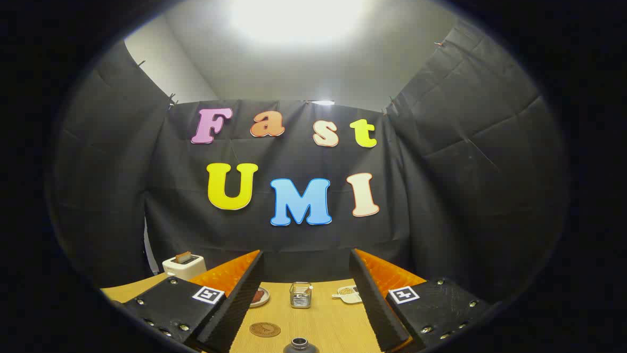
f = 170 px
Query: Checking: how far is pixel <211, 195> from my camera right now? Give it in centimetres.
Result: ~86.8cm
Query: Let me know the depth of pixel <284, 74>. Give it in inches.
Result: ~85.8in
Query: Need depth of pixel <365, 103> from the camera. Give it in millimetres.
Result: ~2608mm
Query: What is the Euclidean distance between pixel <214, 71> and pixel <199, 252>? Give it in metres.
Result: ~2.923m
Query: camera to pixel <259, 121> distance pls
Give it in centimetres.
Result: ~109.6cm
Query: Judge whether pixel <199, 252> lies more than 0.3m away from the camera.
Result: yes
